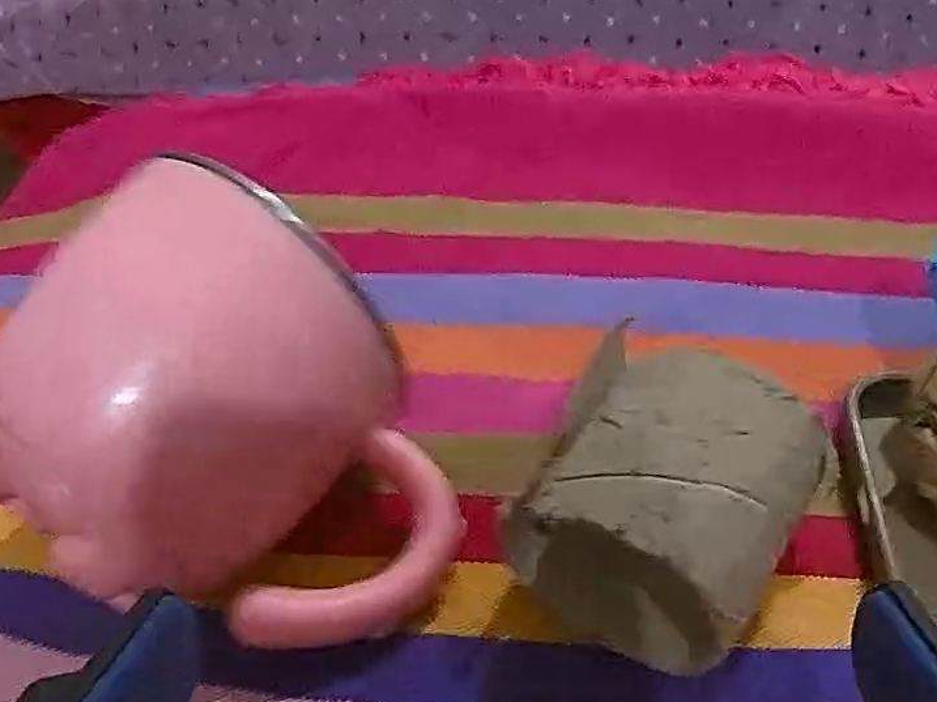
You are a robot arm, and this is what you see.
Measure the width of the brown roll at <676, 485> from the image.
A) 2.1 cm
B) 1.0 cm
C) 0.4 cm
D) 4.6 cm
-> D
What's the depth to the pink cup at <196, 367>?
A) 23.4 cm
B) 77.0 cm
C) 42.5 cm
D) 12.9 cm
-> D
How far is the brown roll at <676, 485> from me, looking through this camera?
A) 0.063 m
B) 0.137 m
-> B
